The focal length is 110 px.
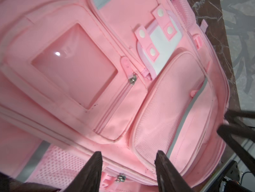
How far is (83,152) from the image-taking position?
13.2 cm

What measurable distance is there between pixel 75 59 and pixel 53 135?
3.41 inches

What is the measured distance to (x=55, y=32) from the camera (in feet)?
0.38

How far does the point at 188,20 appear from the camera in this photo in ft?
0.72

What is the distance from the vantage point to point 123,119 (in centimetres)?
15.3

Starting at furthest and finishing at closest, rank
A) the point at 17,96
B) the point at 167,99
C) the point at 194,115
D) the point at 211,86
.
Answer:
the point at 211,86, the point at 194,115, the point at 167,99, the point at 17,96

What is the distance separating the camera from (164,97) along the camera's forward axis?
0.618ft

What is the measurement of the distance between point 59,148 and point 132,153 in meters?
0.10

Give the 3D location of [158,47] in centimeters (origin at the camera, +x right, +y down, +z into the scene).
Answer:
(5.4, -7.8, 18.6)

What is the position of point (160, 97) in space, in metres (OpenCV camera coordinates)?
(0.057, 0.003, 0.183)

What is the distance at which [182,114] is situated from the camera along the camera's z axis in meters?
0.21

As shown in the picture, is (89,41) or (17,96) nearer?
(17,96)

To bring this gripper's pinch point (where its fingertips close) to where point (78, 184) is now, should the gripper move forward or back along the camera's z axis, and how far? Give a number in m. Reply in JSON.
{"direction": "back", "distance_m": 0.034}

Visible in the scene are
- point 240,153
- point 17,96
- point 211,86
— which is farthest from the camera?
point 211,86

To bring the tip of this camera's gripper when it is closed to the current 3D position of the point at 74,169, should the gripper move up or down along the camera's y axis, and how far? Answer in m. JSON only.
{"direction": "down", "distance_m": 0.034}

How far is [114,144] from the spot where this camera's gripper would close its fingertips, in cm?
5.7

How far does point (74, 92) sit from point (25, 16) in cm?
7.9

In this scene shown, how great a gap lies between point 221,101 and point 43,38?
35.4cm

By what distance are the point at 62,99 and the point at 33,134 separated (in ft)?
0.15

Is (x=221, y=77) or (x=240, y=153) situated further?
(x=221, y=77)

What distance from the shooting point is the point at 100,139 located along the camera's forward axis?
13.6cm

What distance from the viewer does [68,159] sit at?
0.13m

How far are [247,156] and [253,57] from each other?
49.4 centimetres

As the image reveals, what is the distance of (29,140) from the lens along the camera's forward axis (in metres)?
0.12

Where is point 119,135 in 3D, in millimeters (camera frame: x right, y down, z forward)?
(-10, 50, 148)

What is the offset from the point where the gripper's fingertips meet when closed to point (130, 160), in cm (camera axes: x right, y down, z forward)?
(0.4, 4.1, 6.7)

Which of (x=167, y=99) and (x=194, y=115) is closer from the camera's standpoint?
(x=167, y=99)
